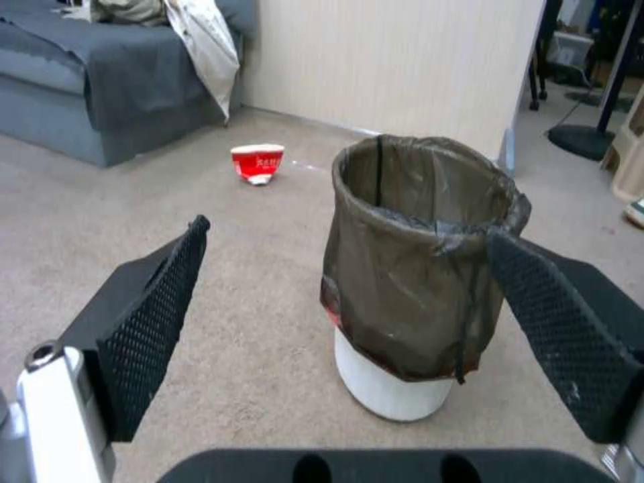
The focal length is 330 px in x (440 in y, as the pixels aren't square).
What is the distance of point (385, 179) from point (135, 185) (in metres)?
0.72

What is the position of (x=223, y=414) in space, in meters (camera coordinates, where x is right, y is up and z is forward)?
(-0.134, -0.174, 0.437)

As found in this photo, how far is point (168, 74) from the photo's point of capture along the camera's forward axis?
1069 mm

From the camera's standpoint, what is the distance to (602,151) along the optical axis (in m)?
1.44

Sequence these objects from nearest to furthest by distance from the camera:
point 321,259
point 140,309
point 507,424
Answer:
point 140,309 < point 507,424 < point 321,259

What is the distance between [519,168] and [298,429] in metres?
1.24

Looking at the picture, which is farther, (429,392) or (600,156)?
(600,156)

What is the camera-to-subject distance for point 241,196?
92.9 cm

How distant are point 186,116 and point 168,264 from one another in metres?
1.25

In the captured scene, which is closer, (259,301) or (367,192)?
(367,192)

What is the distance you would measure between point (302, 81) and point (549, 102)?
6.059 feet

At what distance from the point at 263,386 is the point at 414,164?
354 mm

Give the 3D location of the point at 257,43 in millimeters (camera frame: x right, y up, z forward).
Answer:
(-297, 667, 1475)

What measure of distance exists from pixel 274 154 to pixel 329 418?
683 millimetres

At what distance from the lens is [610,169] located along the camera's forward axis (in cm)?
133.6

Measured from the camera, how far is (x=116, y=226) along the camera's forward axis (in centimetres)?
75.5

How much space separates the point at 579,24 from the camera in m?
3.26

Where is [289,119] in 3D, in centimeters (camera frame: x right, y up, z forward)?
(-15.5, 42.0, 150.8)

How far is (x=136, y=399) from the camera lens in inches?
3.11

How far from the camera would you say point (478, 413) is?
480mm

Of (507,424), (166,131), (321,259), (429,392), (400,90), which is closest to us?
(429,392)

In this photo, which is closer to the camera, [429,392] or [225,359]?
[429,392]

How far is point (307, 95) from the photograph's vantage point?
148.0 cm
